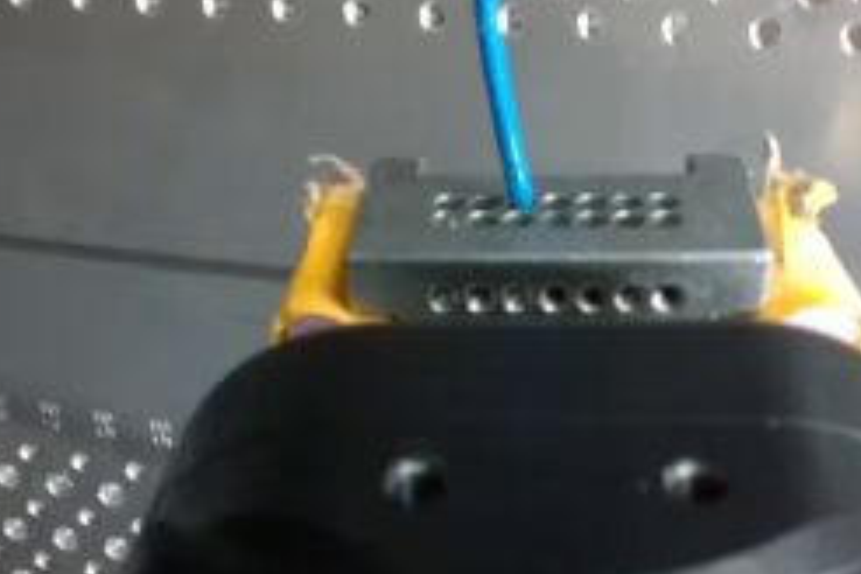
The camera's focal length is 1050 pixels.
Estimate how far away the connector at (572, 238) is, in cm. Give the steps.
True span ≈ 4.7 cm
Endpoints: (355, 238), (761, 238)
Span in pixels = 761 − 355 = 406 px
Distance from the camera = focal length × true span / span in pixels = 1050 × 4.7 / 406 = 12.2 cm
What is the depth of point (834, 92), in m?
0.239
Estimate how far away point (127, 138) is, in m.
0.294
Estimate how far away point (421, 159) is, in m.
0.272
